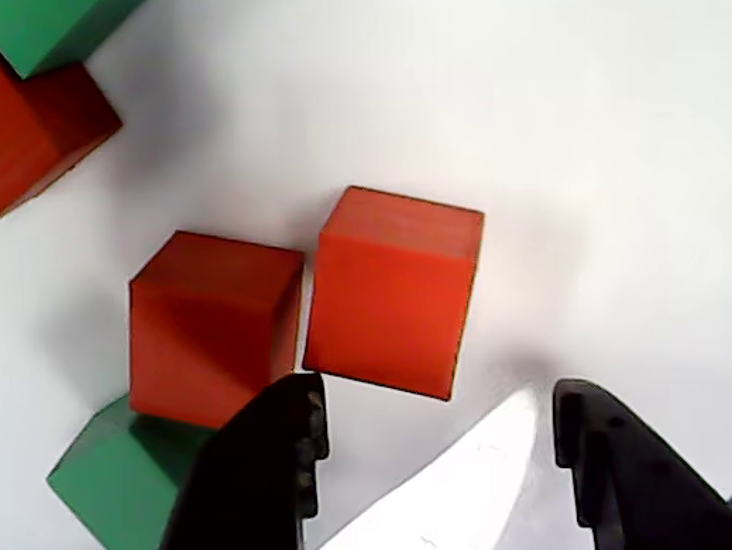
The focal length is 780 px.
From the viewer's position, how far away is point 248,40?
11.8cm

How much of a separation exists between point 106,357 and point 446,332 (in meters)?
0.074

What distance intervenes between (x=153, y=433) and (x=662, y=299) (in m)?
0.086

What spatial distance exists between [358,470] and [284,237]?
0.148 feet

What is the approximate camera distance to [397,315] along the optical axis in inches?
4.07

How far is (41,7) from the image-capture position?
0.091 metres

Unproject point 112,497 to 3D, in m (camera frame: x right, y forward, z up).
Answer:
(-0.044, 0.118, -0.038)

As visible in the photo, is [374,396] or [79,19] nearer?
[79,19]

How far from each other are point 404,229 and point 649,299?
44mm

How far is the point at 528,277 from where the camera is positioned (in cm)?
12.3

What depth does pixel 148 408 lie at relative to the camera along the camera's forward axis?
4.43 inches

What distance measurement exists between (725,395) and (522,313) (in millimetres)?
40

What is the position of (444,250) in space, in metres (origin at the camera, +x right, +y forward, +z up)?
(0.010, 0.102, 0.003)

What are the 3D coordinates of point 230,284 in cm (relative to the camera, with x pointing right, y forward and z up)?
(-2.0, 11.1, -0.1)

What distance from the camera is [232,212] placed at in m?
0.127

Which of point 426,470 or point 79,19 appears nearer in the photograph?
point 79,19

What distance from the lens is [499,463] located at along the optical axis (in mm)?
134

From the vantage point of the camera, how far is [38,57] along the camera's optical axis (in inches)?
3.68

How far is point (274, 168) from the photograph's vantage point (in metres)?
0.124

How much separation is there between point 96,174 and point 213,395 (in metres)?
0.047
